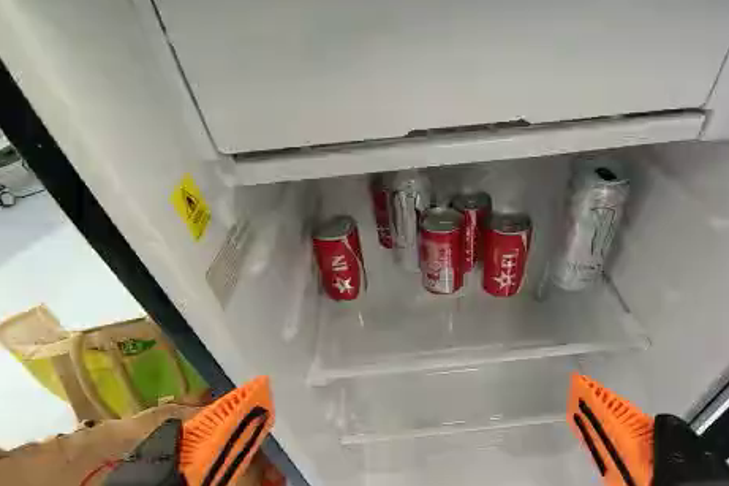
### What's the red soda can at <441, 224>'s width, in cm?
5.1

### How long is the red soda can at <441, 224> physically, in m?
0.110

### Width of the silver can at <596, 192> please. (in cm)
5.7

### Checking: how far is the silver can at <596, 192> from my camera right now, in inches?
15.7

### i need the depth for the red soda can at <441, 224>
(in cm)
45.3

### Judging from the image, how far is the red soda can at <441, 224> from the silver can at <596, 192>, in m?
0.171

